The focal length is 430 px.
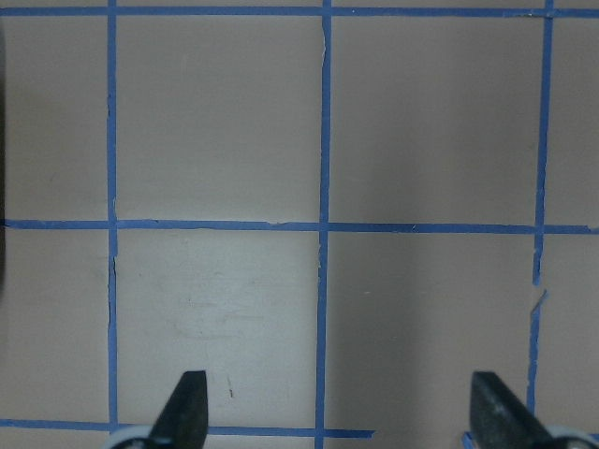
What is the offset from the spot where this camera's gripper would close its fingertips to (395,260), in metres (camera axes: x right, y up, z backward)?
(0.094, 0.019, -0.332)

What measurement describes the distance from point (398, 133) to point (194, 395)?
0.412m

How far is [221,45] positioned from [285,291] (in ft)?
0.938

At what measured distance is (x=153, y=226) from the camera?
0.496 m

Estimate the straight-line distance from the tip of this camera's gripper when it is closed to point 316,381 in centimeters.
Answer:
36.1

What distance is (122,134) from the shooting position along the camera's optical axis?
49.1cm

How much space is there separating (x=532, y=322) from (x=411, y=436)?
7.49 inches

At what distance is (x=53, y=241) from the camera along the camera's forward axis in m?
0.498

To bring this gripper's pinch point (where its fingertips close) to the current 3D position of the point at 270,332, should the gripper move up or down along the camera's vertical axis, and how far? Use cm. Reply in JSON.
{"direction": "down", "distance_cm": 6.5}

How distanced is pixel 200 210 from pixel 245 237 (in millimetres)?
59

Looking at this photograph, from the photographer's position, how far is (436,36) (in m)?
0.480

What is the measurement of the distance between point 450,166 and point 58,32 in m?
0.466

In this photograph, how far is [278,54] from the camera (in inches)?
19.05

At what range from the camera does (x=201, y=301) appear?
0.499 meters

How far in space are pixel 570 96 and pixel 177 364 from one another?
537mm

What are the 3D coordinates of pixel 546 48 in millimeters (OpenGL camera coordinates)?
(270, 197, -478)

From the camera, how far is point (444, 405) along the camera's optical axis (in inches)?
19.64

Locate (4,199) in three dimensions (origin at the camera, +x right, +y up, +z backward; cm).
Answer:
(-34.2, 3.1, -49.7)

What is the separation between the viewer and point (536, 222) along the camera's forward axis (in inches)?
19.18

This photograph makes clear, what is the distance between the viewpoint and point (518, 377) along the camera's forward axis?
19.52 inches

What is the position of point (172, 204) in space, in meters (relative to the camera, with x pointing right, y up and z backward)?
(-0.147, 0.025, -0.494)

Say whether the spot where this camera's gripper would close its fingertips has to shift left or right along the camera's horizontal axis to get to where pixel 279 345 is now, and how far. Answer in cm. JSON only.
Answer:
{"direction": "left", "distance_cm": 3.8}
